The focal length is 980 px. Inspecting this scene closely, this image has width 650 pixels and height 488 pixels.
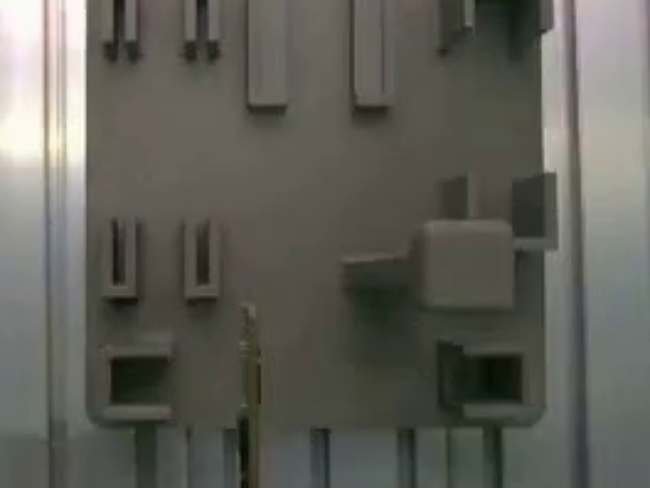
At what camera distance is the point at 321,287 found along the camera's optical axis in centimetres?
44.5

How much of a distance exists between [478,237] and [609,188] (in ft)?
0.60

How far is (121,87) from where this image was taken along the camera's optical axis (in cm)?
43.6

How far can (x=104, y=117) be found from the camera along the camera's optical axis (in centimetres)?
43.5

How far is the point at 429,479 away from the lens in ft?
1.49

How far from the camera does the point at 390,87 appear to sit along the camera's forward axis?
0.44 meters

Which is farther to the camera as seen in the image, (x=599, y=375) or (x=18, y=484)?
(x=599, y=375)

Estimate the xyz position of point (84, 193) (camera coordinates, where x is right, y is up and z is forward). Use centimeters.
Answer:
(-11.0, 2.3, 43.7)

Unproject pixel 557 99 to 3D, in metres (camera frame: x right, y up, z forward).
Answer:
(0.107, 0.067, 0.473)

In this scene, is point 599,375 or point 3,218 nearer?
point 3,218

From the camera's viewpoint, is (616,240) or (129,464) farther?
(616,240)

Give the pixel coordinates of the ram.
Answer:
(249, 417)

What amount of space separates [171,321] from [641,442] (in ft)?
0.73

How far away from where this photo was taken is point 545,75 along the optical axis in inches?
18.61

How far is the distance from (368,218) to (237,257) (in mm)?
62

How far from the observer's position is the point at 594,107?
475 millimetres

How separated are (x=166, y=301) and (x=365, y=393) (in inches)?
3.89

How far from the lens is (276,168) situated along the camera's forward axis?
17.47 inches
